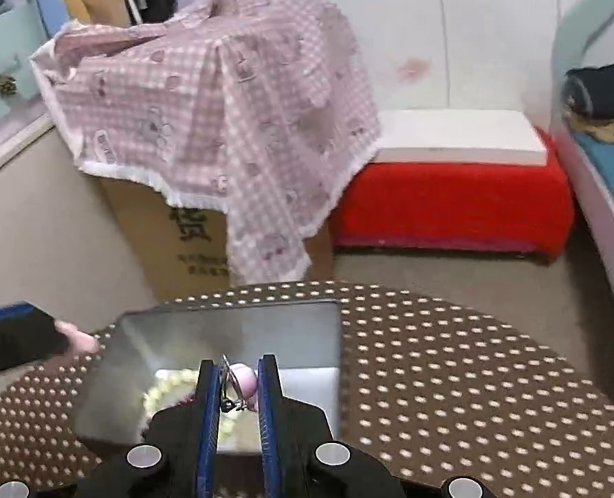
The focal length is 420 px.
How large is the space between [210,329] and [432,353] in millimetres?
151

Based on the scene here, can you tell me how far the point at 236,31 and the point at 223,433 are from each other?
70.5 cm

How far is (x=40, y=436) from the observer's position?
25.9cm

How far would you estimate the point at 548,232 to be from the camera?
3.872ft

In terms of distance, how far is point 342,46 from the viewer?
3.680 ft

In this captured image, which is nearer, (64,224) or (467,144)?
(64,224)

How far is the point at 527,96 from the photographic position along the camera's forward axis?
1265 mm

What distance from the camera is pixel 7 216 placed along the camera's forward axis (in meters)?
0.703

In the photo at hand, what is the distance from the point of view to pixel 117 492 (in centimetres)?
6.2

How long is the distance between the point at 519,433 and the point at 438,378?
68mm

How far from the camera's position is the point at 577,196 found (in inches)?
42.49

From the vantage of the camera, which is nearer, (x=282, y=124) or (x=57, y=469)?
(x=57, y=469)

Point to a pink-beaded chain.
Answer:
(243, 382)

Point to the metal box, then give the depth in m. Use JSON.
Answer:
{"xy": [236, 322], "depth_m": 0.254}

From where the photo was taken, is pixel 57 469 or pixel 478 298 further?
pixel 478 298

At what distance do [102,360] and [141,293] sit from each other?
3.215 feet

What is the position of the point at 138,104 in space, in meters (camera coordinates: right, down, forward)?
(-0.318, -0.289, 0.750)

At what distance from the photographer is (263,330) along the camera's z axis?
0.848 ft

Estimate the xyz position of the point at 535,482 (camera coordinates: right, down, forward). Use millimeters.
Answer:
(139, 128, 192)
